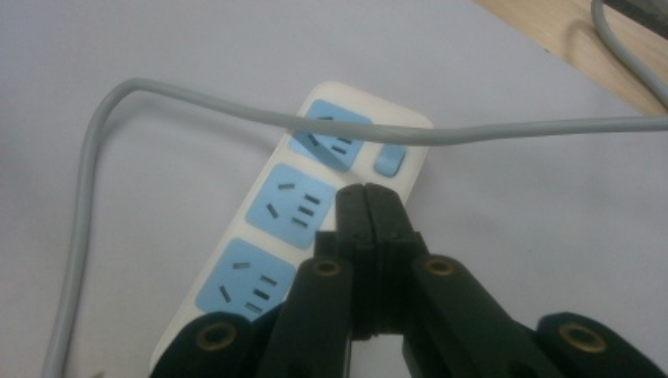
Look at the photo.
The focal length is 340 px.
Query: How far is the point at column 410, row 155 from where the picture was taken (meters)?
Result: 0.172 meters.
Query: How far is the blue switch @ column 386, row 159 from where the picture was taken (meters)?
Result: 0.171 meters.
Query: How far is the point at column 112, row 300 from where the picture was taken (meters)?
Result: 0.176 meters.
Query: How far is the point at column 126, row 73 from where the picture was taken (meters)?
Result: 0.224 meters.
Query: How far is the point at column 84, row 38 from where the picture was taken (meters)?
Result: 0.234 meters.
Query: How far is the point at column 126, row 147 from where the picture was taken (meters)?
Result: 0.206 meters.
